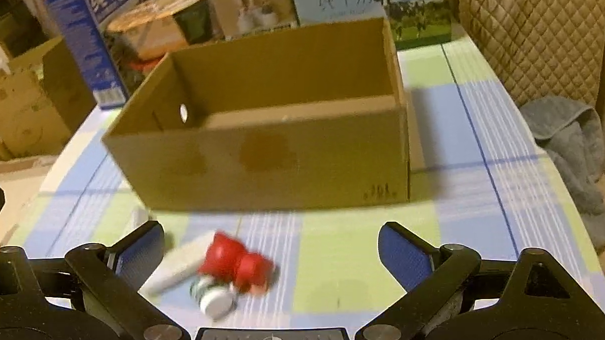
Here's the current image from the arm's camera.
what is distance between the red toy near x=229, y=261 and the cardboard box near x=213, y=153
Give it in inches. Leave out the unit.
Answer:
4.3
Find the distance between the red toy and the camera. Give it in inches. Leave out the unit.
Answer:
13.5
